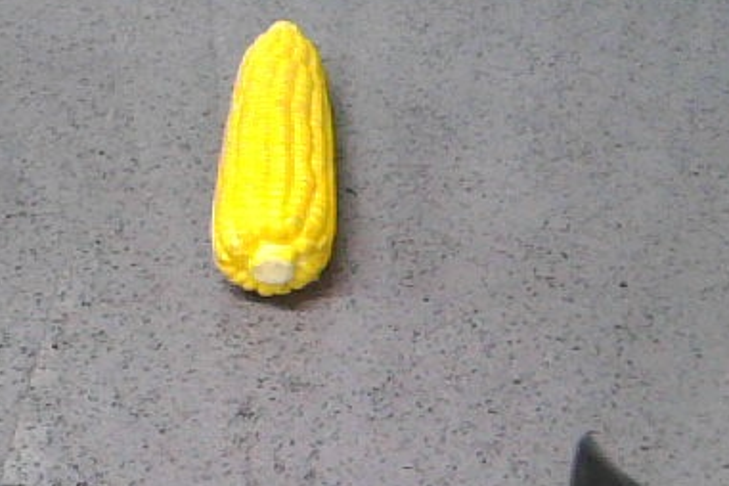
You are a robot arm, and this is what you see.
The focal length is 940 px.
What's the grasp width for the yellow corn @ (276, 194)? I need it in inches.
1.9 inches
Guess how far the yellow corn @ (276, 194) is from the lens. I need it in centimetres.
36.9 centimetres
